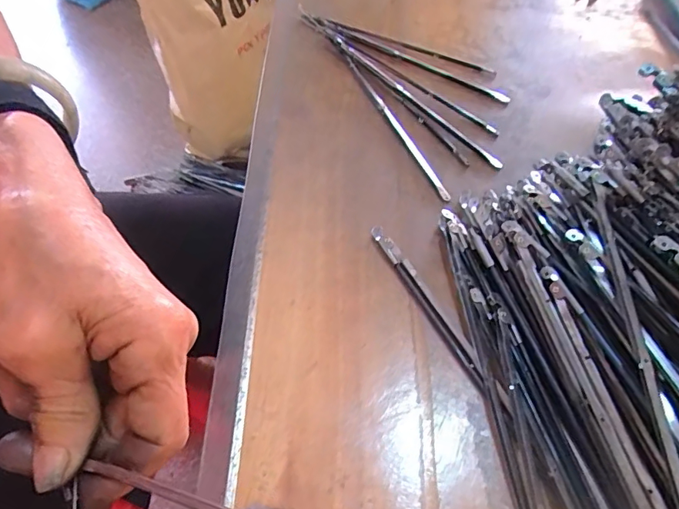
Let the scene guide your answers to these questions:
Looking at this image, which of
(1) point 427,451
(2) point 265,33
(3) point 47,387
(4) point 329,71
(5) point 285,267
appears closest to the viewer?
(3) point 47,387

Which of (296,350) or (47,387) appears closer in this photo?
(47,387)

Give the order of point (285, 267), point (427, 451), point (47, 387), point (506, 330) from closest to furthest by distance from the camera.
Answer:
point (47, 387) < point (427, 451) < point (506, 330) < point (285, 267)

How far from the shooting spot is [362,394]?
0.233 m

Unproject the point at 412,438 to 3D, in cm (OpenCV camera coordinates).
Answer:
(3.3, 8.3, 22.3)

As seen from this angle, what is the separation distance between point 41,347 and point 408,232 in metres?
0.193

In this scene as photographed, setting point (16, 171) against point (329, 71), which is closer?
point (16, 171)

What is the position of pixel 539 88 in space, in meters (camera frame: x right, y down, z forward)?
(0.150, -0.125, 0.370)

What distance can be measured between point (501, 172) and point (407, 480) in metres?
0.207

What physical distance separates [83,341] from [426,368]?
6.00 inches

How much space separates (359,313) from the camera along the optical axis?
0.261 meters

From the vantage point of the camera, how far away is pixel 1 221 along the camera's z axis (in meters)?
0.178

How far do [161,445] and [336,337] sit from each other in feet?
0.325

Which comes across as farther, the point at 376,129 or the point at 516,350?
the point at 376,129

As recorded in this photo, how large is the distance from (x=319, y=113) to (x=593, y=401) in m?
0.259

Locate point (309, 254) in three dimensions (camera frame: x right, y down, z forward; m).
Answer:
(-0.017, 0.000, 0.286)

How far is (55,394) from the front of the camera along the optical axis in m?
0.179

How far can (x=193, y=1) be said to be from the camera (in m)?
0.782

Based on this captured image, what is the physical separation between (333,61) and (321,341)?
9.74 inches

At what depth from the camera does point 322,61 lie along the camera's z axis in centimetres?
39.8

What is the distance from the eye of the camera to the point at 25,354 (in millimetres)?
168

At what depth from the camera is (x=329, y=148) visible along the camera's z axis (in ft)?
1.128

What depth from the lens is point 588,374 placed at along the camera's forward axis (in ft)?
0.710
